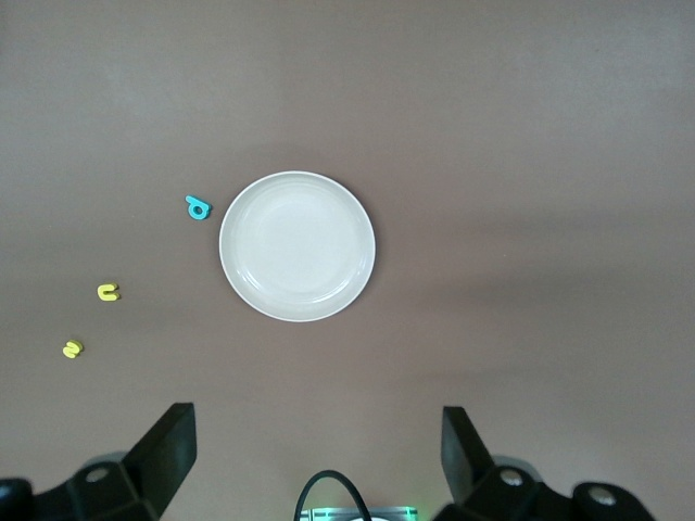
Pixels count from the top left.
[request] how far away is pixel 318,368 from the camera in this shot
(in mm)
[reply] It's 608 millimeters away.
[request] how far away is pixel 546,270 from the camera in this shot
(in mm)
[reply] It's 564 millimeters away.
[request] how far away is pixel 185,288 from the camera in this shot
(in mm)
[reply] It's 579 millimeters away.
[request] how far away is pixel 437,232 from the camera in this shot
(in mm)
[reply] It's 554 millimeters away.
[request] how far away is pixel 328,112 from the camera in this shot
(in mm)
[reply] It's 514 millimeters away.
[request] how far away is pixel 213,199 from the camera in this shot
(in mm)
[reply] It's 544 millimeters away.
